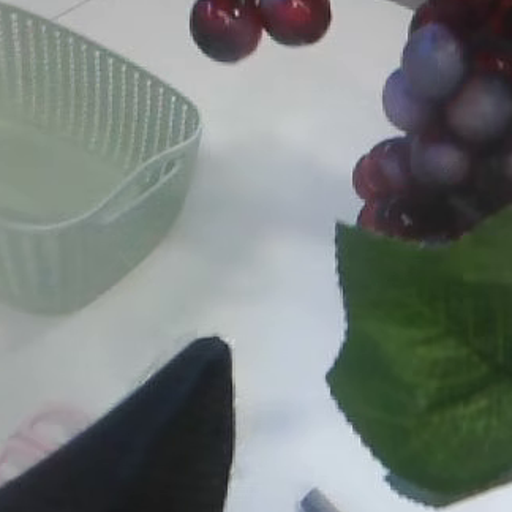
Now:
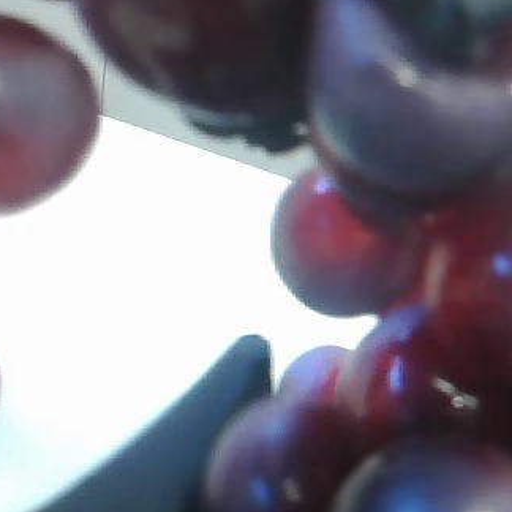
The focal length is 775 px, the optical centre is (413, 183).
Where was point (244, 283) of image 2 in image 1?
hidden
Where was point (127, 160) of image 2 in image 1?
hidden
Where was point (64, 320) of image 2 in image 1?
[270, 117]
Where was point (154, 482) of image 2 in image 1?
on the gripper
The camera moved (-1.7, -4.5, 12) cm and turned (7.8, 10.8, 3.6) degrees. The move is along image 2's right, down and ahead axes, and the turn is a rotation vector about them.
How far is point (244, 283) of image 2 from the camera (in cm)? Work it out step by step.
Match in image 1: hidden, so can't triangulate
Depth by eye ~ 57.5 cm
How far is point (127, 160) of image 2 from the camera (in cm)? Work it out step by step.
Match in image 1: hidden, so can't triangulate
Depth by eye ~ 66.3 cm
